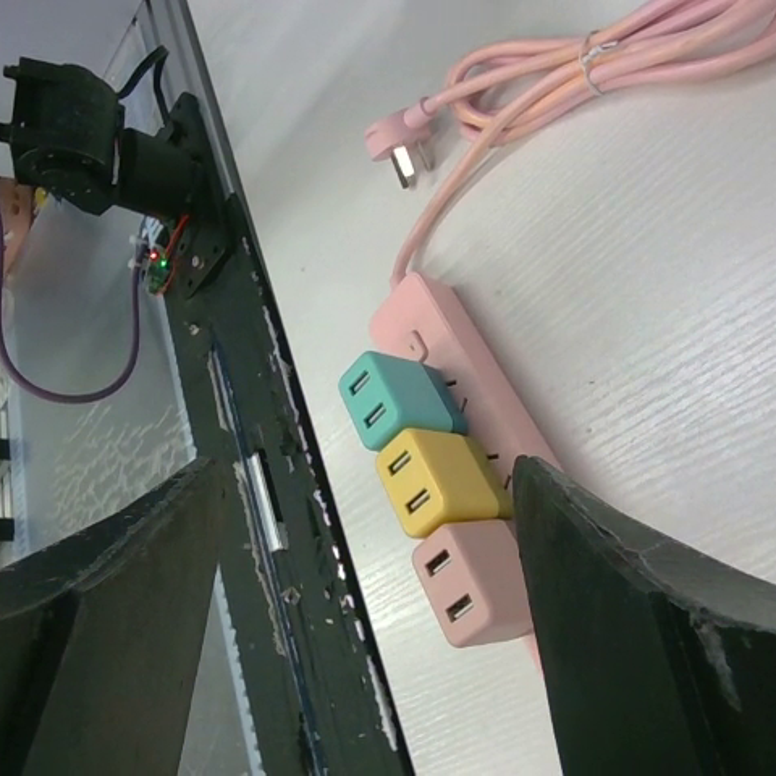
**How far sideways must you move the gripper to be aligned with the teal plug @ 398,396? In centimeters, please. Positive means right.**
+1.2

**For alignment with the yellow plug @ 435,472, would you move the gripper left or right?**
right

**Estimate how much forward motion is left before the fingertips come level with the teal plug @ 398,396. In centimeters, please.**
9.7

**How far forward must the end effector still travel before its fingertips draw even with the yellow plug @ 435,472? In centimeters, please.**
6.1

